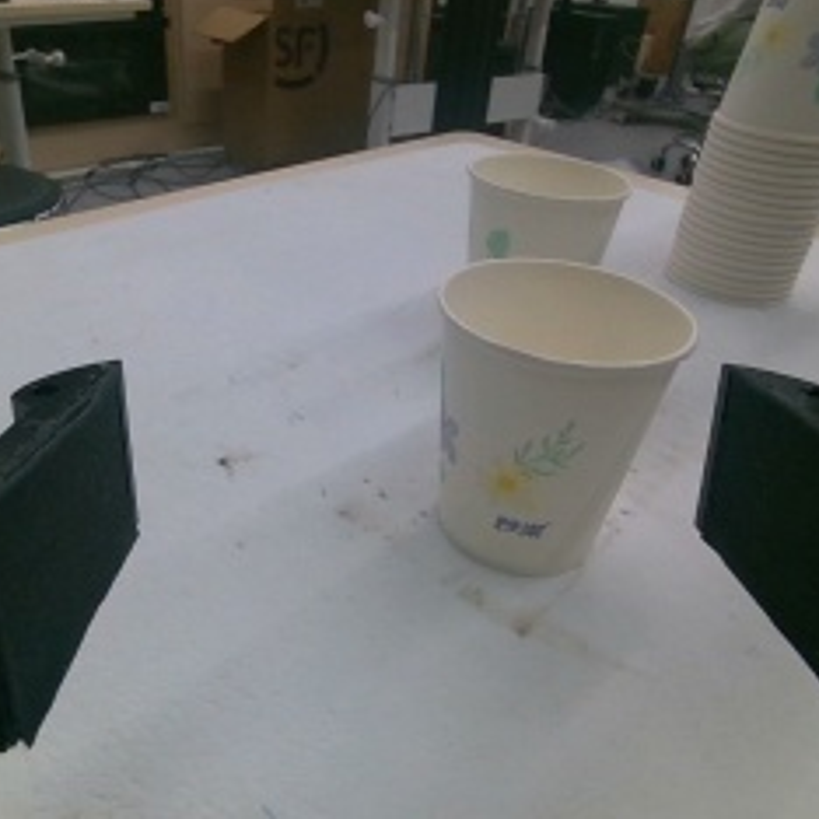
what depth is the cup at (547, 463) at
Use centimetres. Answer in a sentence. The cup at (547, 463) sits 21.2 centimetres from the camera.
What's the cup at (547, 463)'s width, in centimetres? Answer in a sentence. Width-wise, the cup at (547, 463) comes in at 5.7 centimetres.
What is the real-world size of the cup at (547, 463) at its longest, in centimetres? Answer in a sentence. The overall length of the cup at (547, 463) works out to 9.7 centimetres.
